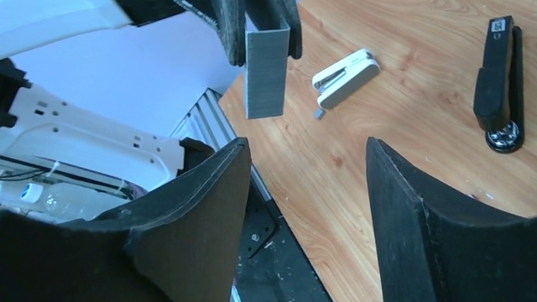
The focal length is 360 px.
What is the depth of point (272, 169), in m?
0.581
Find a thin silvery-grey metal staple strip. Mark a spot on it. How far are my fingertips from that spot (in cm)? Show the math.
Where the fingertips would meet: pixel (293, 145), depth ≈ 14.9 cm
Thin silvery-grey metal staple strip: pixel (268, 70), depth ≈ 10.8 cm
Ahead = object depth − fingertip depth = 10.8 − 14.9 = -4.1 cm
Right of the fingertips ≈ -0.6 cm
Down from the fingertips ≈ -2.7 cm
Straight-line distance = √(ahead² + right² + down²) = √((-4.1)² + (-0.6)² + (-2.7)²) = 4.9 cm
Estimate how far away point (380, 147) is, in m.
0.126
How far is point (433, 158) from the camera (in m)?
0.420
